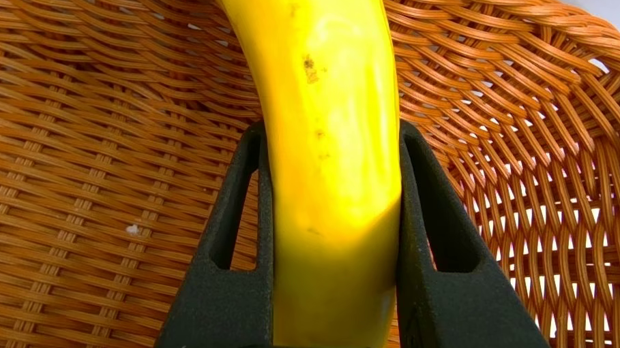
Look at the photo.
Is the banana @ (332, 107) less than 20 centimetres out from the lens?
yes
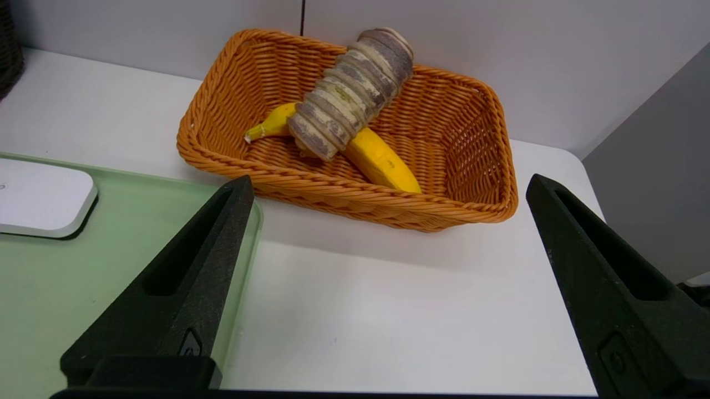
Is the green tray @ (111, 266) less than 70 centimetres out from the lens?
yes
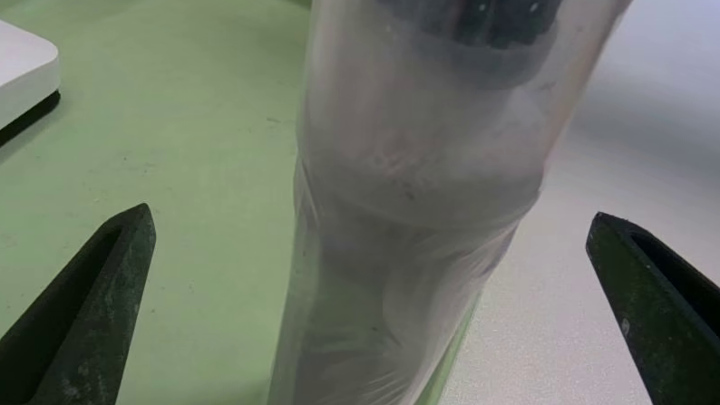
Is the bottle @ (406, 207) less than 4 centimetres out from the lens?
no
